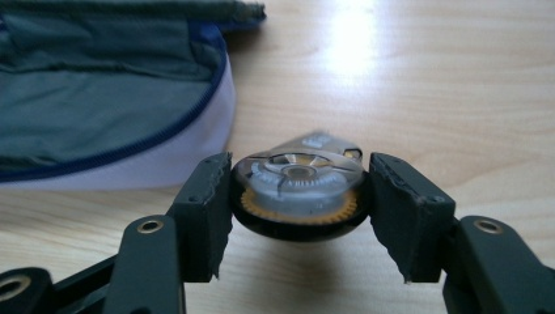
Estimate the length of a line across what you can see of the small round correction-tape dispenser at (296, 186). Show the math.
True span ≈ 4.4 cm
Opposite edges: (230, 189), (365, 184)
Span in pixels = √((365 - 230)² + (189 - 184)²) = 135 px
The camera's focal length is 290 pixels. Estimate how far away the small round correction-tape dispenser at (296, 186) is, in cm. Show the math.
Distance from the camera = focal length · true span / span in pixels = 290 · 4.4 / 135 = 9.5 cm
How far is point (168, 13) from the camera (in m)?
0.183
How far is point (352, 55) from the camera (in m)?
0.224
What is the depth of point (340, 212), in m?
0.083
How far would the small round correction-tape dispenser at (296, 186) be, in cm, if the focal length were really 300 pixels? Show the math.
Distance from the camera = focal length · true span / span in pixels = 300 · 4.4 / 135 = 9.8 cm
